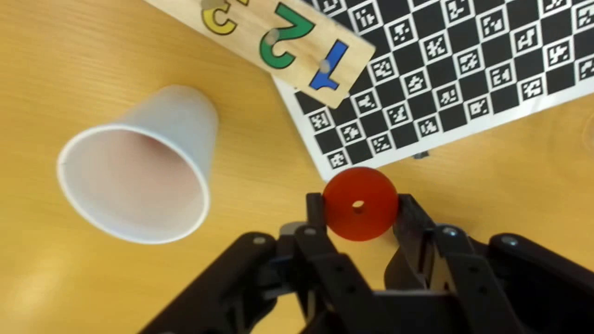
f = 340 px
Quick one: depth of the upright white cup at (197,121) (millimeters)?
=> 235 millimeters
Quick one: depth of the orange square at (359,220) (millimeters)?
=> 153 millimeters
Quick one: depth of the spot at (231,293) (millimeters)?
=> 94 millimeters
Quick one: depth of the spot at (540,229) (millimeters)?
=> 368 millimeters
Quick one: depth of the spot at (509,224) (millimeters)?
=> 365 millimeters
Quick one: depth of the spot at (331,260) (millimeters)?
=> 101 millimeters
